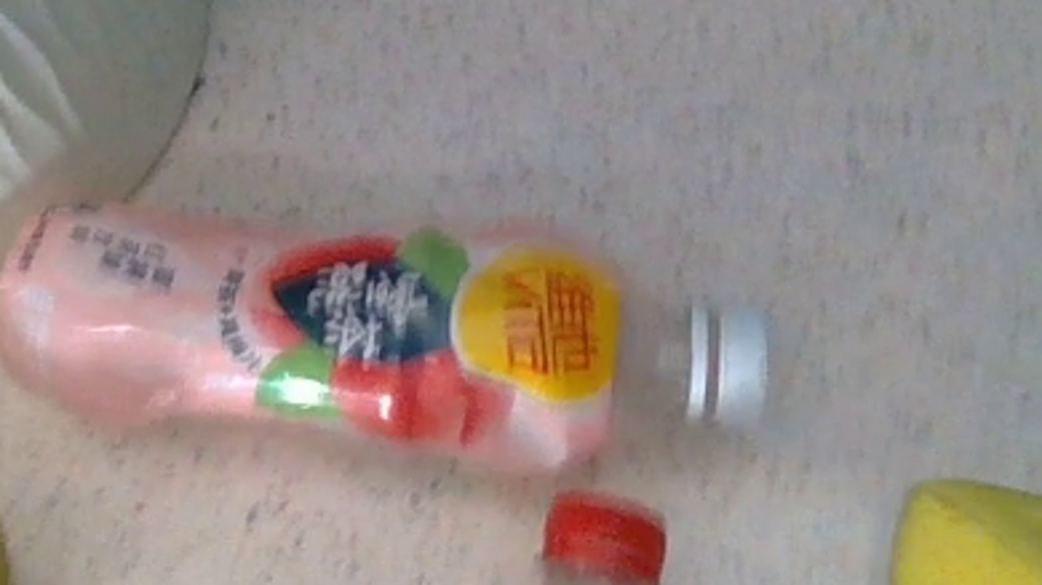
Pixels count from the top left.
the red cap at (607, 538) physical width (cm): 1.8
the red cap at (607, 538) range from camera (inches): 9.8
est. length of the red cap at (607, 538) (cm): 2.9
